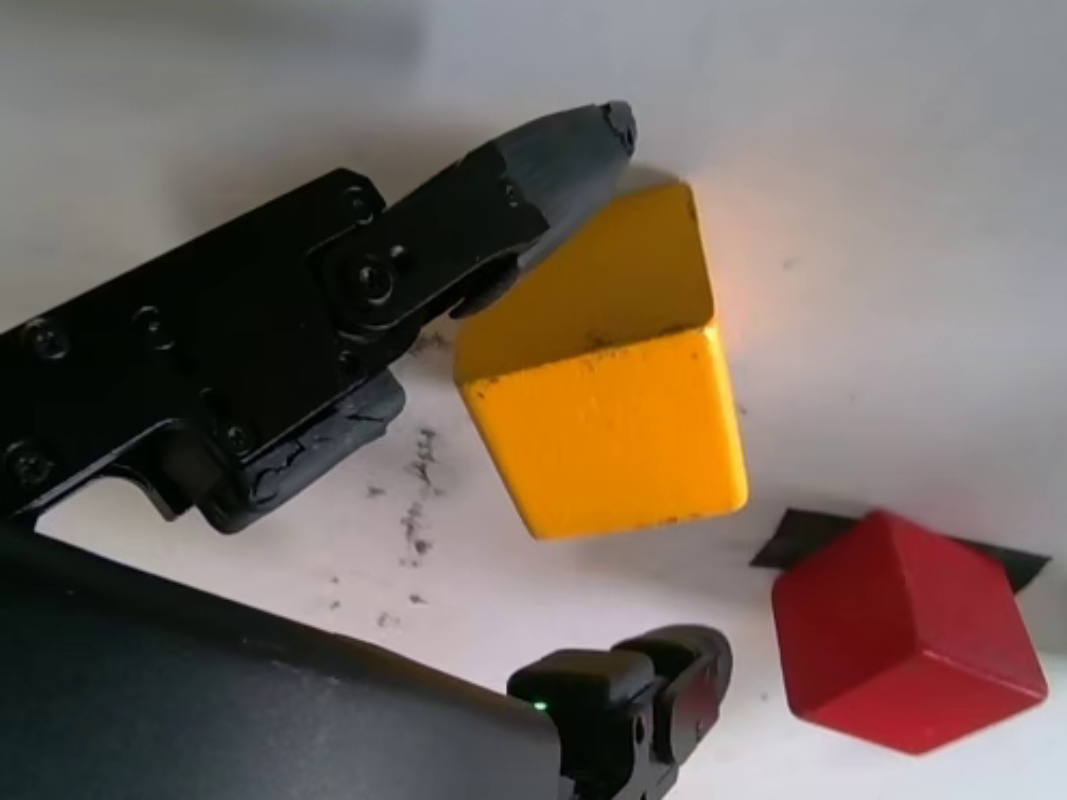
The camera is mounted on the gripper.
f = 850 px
What would you say the width of the red block at pixel x=906, y=650 is? 2.7 inches
